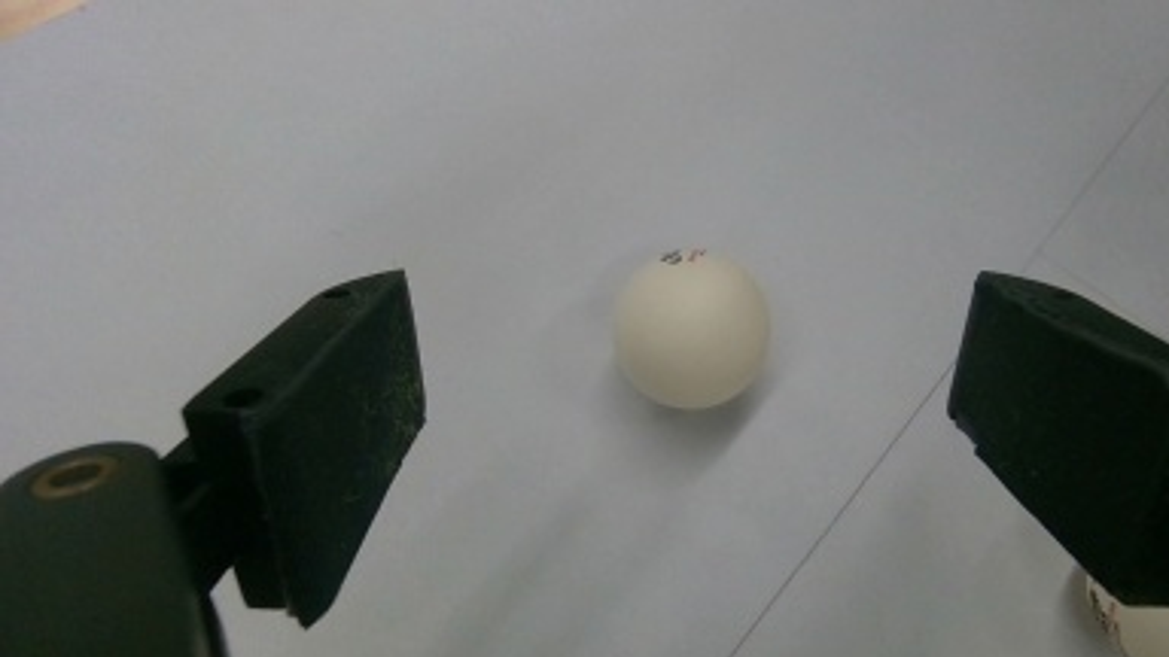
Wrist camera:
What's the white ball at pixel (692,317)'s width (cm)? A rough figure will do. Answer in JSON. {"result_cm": 4}
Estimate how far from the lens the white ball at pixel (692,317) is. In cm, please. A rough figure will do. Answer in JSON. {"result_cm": 15}
